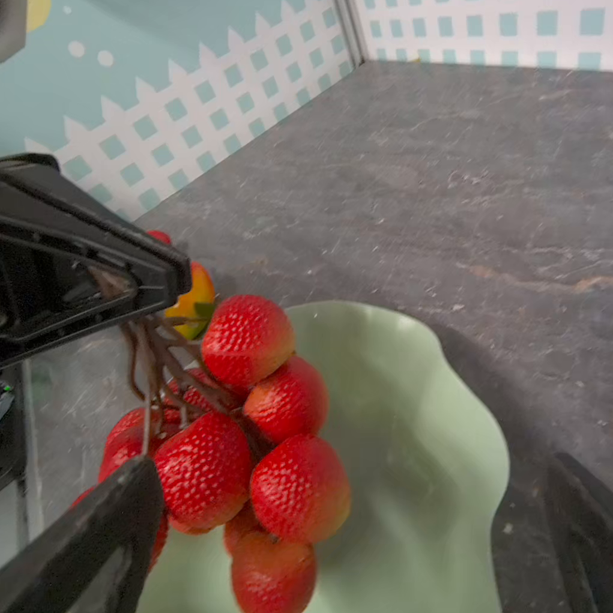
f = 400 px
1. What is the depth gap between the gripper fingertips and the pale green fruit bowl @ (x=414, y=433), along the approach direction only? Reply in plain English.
Looking down the gripper's axis, the fingertips are behind the pale green fruit bowl by 106 mm.
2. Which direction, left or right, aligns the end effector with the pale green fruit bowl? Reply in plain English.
Relative to the end effector, the pale green fruit bowl falls on the right.
